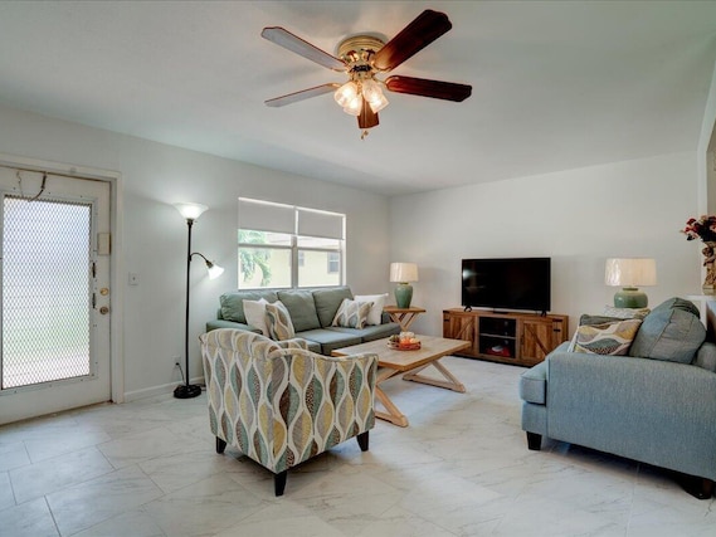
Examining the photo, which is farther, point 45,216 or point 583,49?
point 45,216

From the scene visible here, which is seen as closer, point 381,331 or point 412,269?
point 381,331

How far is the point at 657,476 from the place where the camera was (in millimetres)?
2258

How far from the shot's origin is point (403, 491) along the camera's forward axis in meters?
2.05

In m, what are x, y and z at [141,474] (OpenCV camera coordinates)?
(-1.27, 1.20, 2.15)

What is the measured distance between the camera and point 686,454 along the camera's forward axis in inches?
80.8

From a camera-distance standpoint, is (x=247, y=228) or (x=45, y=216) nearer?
(x=45, y=216)

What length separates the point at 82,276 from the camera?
3.20 meters

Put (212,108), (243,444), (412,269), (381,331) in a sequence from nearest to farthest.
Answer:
(243,444) < (212,108) < (381,331) < (412,269)

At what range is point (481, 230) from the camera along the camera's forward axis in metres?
5.49

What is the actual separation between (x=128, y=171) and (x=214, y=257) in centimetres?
114

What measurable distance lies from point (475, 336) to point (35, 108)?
5.06 metres

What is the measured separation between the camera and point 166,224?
3.67 m

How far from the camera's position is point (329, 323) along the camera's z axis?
458cm

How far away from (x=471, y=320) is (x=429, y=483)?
10.5 ft

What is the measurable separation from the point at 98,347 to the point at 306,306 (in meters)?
2.06

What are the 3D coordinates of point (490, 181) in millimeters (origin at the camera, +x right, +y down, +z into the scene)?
(1836, -1212, 5370)

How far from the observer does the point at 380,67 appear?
197 cm

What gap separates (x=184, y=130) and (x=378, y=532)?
3310mm

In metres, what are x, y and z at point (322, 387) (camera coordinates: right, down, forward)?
(-0.20, 0.67, 2.12)

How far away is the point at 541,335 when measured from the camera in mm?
4586

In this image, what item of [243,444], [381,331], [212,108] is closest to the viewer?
[243,444]

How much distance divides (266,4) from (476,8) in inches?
38.6
